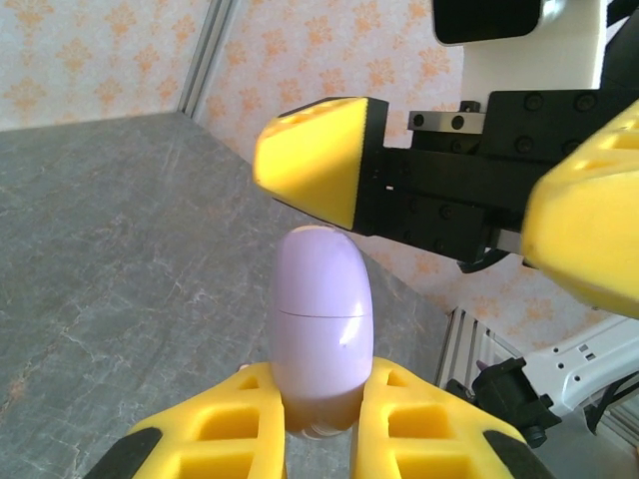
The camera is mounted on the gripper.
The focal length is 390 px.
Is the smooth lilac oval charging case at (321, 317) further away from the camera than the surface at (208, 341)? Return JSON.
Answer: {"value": false}
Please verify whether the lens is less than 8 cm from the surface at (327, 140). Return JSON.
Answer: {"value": false}
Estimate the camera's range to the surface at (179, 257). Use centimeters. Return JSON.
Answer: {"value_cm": 53.0}
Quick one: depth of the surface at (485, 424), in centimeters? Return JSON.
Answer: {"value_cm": 6.4}
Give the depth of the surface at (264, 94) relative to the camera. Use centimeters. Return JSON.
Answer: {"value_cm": 80.8}
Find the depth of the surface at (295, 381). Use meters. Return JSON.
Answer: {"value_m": 0.074}
